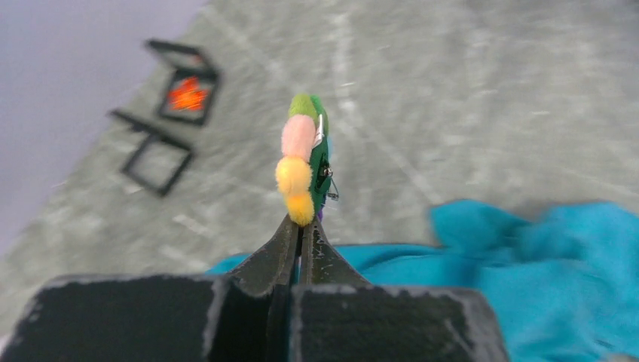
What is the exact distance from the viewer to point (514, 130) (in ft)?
1.34

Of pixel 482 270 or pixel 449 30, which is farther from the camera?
pixel 449 30

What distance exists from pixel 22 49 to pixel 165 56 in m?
0.14

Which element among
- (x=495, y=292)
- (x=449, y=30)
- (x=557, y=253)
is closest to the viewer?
(x=495, y=292)

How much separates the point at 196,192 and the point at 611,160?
511 mm

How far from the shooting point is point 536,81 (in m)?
0.43

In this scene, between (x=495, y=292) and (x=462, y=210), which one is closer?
(x=495, y=292)

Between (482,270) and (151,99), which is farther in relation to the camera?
(151,99)

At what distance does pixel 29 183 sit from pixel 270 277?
0.46m

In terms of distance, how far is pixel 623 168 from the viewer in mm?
389

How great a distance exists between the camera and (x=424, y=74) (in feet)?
1.44

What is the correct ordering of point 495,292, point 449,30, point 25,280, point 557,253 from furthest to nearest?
point 449,30 → point 25,280 → point 557,253 → point 495,292

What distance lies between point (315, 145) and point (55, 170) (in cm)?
43.2

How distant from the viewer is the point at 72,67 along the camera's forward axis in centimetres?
37.1

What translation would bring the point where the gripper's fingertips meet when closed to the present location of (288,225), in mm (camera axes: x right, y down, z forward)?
(-5, -1, -25)

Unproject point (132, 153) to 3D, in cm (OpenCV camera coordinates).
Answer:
(-24.4, -3.9, 42.3)

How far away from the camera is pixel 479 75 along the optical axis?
0.43 meters

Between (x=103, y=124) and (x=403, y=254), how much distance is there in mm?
425

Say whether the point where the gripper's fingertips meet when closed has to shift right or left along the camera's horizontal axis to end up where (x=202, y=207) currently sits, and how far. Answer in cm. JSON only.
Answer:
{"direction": "left", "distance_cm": 13.7}

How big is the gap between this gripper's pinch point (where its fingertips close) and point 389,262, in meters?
0.21

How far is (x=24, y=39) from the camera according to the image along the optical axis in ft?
1.05

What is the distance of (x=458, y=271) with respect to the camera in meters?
0.34

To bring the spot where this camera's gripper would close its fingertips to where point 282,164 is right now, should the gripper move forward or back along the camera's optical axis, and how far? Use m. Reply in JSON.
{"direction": "back", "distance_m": 0.026}

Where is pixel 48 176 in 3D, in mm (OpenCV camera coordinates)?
(-339, -9, 404)

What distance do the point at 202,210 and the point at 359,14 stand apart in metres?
0.35

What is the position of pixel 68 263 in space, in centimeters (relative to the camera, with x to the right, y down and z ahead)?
(-30.0, 9.7, 38.6)

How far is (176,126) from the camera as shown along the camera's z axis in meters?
0.43
